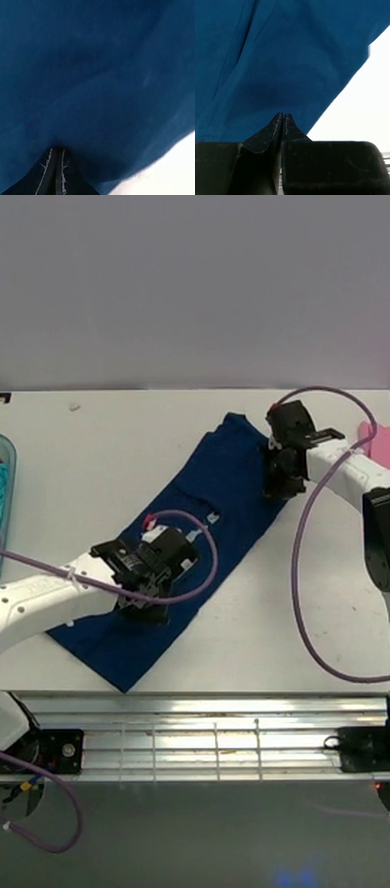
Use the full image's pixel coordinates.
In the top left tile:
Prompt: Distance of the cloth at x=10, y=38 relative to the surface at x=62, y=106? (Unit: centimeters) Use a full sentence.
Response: A straight line from the surface at x=62, y=106 to the cloth at x=10, y=38 would be 3.6 cm long.

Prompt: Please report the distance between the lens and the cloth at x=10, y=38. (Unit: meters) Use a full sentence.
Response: Along the camera's viewing axis, the cloth at x=10, y=38 is 0.137 m out.

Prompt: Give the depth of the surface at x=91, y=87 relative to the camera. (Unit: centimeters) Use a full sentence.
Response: The z-distance from the camera to the surface at x=91, y=87 is 14.4 cm.

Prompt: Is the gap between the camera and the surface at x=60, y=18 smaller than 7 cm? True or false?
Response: false

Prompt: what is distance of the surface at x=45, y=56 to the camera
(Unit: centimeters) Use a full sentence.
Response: The depth of the surface at x=45, y=56 is 14.0 cm.

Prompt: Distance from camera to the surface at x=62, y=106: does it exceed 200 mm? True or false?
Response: false

